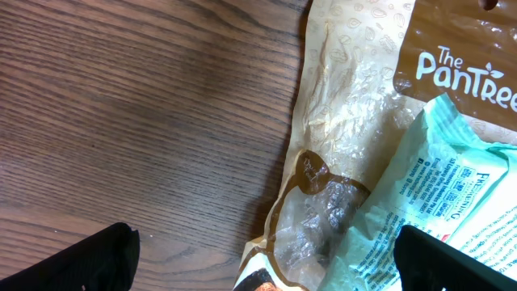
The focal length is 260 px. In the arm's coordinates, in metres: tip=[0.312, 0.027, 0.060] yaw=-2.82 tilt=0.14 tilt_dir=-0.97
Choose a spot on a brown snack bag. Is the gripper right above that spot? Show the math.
Brown snack bag: pixel (355, 145)
Where the gripper would land: (262, 165)
Gap right in the image ≈ 0.045 m
Gap up in the image ≈ 0.024 m
Image right, in the arm's axes = (cos(yaw), sin(yaw)) = (cos(-2.82), sin(-2.82)) = (-0.949, -0.316)
Image up, in the arm's axes = (-sin(yaw), cos(yaw)) = (0.316, -0.949)
Move = gap right × image right + gap up × image up = 0.045 × (-0.949, -0.316) + 0.024 × (0.316, -0.949) = (-0.035, -0.037) m
New position = tip + move = (0.312, 0.027) + (-0.035, -0.037) = (0.277, -0.010) m
Length of the move = √((-0.035)² + (-0.037)²) = 0.051 m
Lined up (within 0.02 m)? 0.051 ≥ 0.02, so no
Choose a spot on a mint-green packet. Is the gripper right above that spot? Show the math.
Mint-green packet: pixel (452, 202)
Where the gripper would land: (262, 165)
Gap right in the image ≈ 0.071 m
Gap up in the image ≈ 0.014 m, ignoring height (the point only appears below the landing spot because of the viewpoint)
Image right, in the arm's axes = (cos(yaw), sin(yaw)) = (cos(-2.82), sin(-2.82)) = (-0.949, -0.316)
Image up, in the arm's axes = (-sin(yaw), cos(yaw)) = (0.316, -0.949)
Move = gap right × image right + gap up × image up = 0.071 × (-0.949, -0.316) + 0.014 × (0.316, -0.949) = (-0.063, -0.036) m
New position = tip + move = (0.312, 0.027) + (-0.063, -0.036) = (0.249, -0.009) m
Length of the move = √((-0.063)² + (-0.036)²) = 0.073 m
Lined up (within 0.02 m)? 0.073 ≥ 0.02, so no
